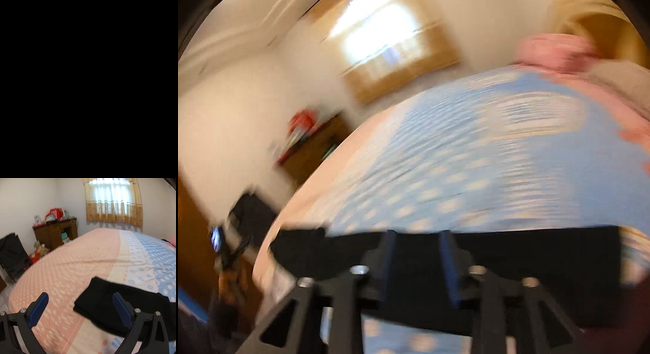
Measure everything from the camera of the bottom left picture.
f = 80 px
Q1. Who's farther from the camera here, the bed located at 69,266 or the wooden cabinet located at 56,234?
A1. The wooden cabinet

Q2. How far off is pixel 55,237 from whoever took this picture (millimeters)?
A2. About 1631 millimeters

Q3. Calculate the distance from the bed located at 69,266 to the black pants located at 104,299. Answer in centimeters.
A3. About 22.1 centimeters

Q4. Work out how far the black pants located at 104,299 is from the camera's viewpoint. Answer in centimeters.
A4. About 20.0 centimeters

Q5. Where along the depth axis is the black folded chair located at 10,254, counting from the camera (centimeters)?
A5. About 98.9 centimeters

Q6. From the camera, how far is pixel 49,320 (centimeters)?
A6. About 15.8 centimeters

